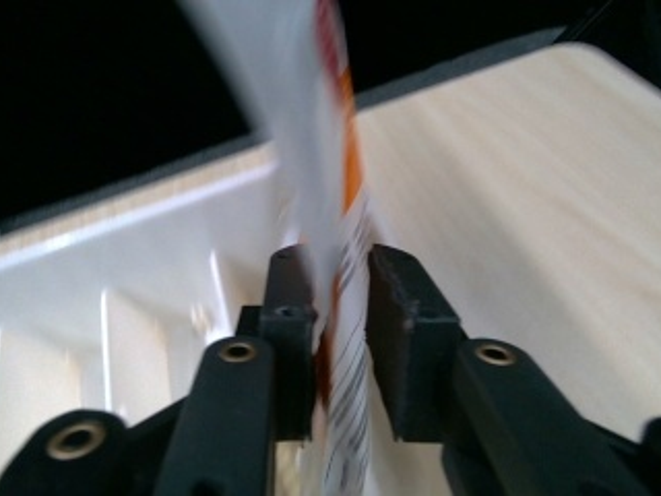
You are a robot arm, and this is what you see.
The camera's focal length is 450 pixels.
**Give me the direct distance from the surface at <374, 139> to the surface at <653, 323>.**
199 mm

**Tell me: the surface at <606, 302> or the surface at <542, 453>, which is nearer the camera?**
The surface at <542, 453>

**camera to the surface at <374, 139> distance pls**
332 mm

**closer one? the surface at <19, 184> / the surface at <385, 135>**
The surface at <385, 135>

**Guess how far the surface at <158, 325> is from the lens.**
235 mm

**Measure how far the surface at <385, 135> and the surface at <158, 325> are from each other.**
207 mm

